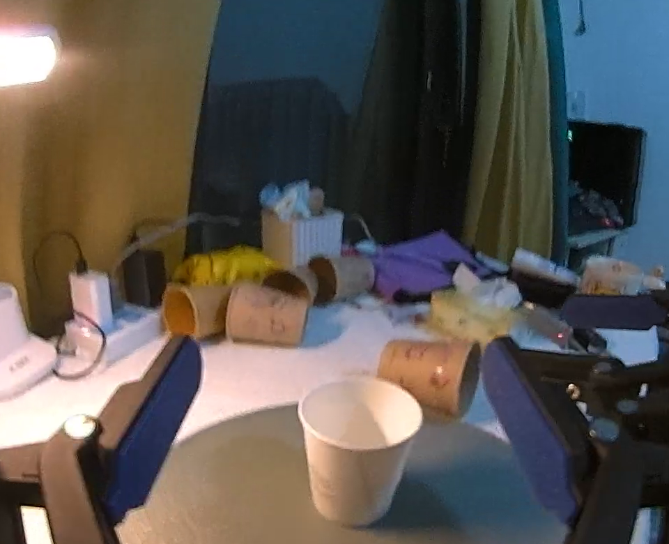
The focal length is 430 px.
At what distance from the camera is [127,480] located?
70mm

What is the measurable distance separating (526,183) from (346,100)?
23.22 inches

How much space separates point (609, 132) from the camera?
156.5 centimetres

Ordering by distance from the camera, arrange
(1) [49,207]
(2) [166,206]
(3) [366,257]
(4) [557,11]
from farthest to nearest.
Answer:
(4) [557,11], (3) [366,257], (2) [166,206], (1) [49,207]

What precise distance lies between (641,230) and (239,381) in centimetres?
208.5

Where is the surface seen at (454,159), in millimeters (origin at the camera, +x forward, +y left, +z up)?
(1218, -362, 334)

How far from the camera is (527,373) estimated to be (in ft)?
0.307

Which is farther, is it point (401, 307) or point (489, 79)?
point (489, 79)

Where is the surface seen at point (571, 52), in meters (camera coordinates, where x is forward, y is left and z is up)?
(1.723, -1.215, 1.086)

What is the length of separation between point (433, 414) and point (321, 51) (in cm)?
95.7

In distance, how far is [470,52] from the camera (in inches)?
44.01

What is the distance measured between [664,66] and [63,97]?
237.5 cm

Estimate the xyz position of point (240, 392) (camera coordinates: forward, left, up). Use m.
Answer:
(0.397, 0.090, -0.117)

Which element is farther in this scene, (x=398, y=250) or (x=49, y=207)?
(x=398, y=250)

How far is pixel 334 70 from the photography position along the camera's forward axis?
1.062 m

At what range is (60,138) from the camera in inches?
15.06

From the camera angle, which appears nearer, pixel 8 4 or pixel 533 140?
pixel 8 4

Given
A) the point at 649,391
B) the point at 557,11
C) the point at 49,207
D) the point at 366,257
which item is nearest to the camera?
the point at 649,391

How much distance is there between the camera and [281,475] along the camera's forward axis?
0.950ft

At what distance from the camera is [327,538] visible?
234 millimetres

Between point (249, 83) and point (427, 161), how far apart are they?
2.000ft

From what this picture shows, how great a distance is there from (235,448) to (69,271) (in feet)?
0.949

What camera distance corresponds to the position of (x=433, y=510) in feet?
0.848
